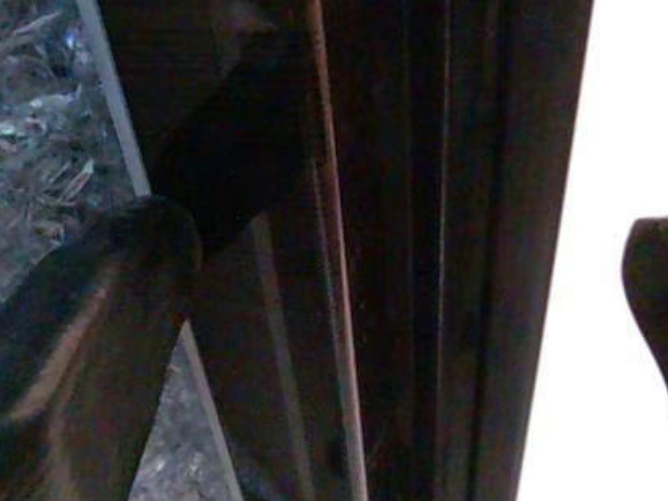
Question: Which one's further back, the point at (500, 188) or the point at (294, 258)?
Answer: point at (500, 188)

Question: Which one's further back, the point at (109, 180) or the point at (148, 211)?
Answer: point at (109, 180)

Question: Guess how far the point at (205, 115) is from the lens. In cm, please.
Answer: 9.2

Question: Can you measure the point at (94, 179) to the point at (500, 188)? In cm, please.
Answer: 7.4

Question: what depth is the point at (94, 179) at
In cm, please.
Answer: 10.6

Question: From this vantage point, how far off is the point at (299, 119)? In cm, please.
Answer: 9.2

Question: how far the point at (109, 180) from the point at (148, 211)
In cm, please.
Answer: 2.5

